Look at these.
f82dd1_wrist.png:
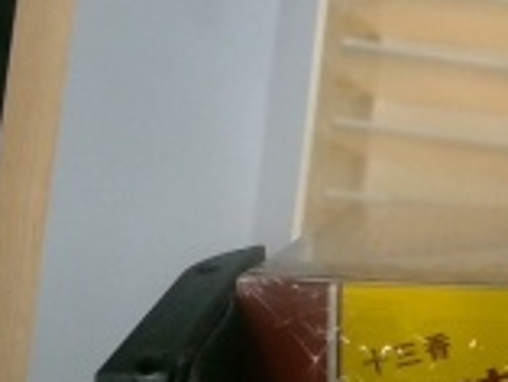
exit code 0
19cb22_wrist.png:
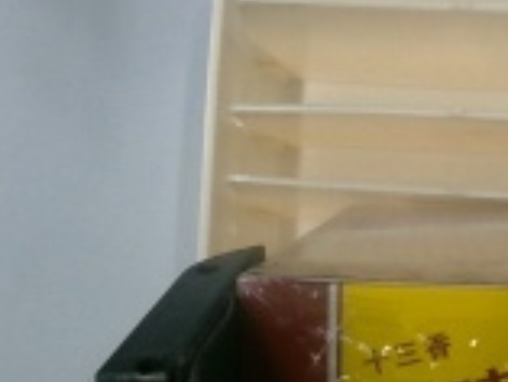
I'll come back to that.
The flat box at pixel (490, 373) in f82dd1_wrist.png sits 7.6 centimeters from the camera.
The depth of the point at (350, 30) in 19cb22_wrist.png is 20.9 centimeters.
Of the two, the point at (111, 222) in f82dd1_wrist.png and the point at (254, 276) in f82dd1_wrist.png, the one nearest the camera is the point at (254, 276) in f82dd1_wrist.png.
